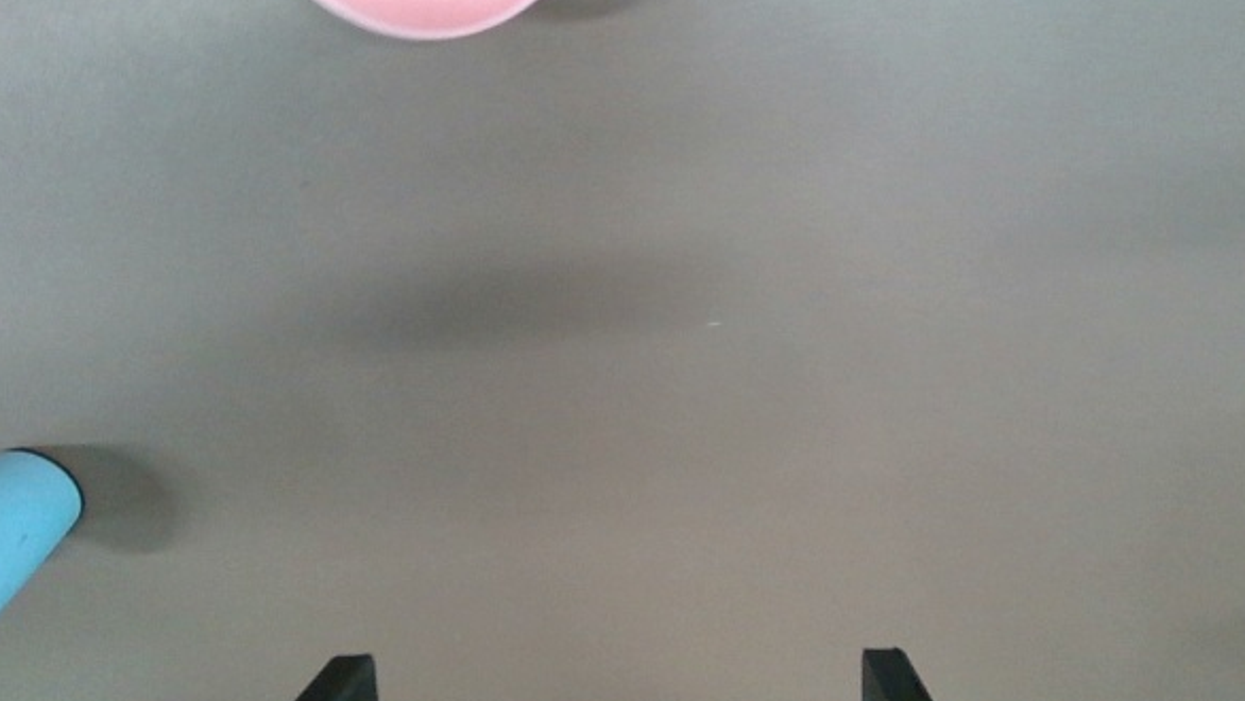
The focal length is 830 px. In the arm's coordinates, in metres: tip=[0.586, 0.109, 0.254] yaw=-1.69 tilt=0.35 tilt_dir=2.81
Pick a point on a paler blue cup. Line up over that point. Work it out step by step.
Paler blue cup: at (39, 498)
Going straight down, the gripper lands at: (691, 249)
Offset right in the image ≈ -0.348 m
Offset up in the image ≈ -0.131 m
Image right, in the arm's axes = (cos(yaw), sin(yaw)) = (cos(-1.69), sin(-1.69)) = (-0.119, -0.993)
Image up, in the arm's axes = (-sin(yaw), cos(yaw)) = (0.993, -0.119)
Move = offset right × image right + offset up × image up = -0.348 × (-0.119, -0.993) + (-0.131) × (0.993, -0.119) = (-0.089, 0.361) m
New position = tip + move = (0.586, 0.109) + (-0.089, 0.361) = (0.497, 0.470) m
Distance to move = √((-0.089)² + 0.361²) = 0.372 m
Lined up before moving (within 0.02 m)? 0.372 ≥ 0.02, so no
